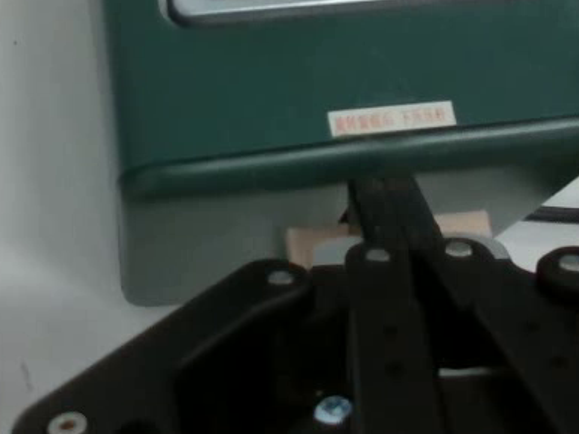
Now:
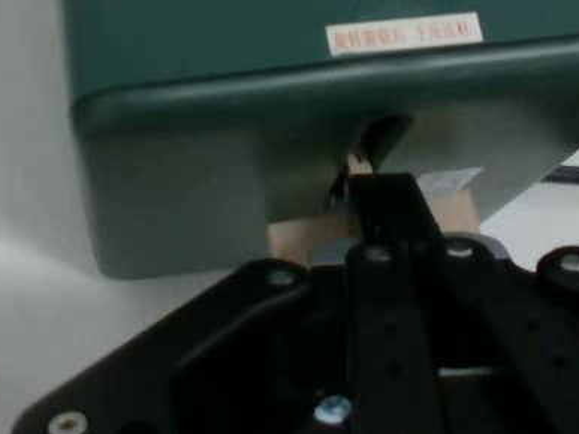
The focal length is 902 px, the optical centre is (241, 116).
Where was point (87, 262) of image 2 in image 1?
[113, 290]
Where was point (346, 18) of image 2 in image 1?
[344, 105]
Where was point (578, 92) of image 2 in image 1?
[536, 164]
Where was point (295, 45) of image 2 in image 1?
[302, 128]
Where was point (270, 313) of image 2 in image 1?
moved
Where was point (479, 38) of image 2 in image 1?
[453, 122]
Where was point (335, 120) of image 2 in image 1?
[335, 187]
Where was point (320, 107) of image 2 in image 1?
[323, 177]
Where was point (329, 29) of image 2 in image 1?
[331, 114]
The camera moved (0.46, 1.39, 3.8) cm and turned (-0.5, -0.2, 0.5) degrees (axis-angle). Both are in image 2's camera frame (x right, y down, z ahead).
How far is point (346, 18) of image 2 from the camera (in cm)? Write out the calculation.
Match in image 1: (344, 105)
Lens distortion: small
With the camera's turn undone = (344, 105) rotated by (0.5, 0.2, -0.5) degrees = (347, 96)
Shift in y = 96 - 18 = 78 px
Pixels from centre = 96 - 116 = -20 px
Depth = (focal length * move down - pixels from centre * move ahead) / shift = (902 * 1.39 - (-20) * 3.8) / 78 = (1253.78 - (-76)) / 78 = 1329.78 / 78 = 17.0 cm
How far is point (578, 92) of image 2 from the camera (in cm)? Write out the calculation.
Match in image 1: (536, 164)
Lens distortion: small
With the camera's turn undone = (536, 164) rotated by (0.5, 0.2, -0.5) degrees = (540, 154)
Shift in y = 154 - 92 = 62 px
Pixels from centre = 154 - 116 = 38 px
Depth = (focal length * move down - pixels from centre * move ahead) / shift = (902 * 1.39 - 38 * 3.8) / 62 = (1253.78 - 144.4) / 62 = 1109.38 / 62 = 17.9 cm
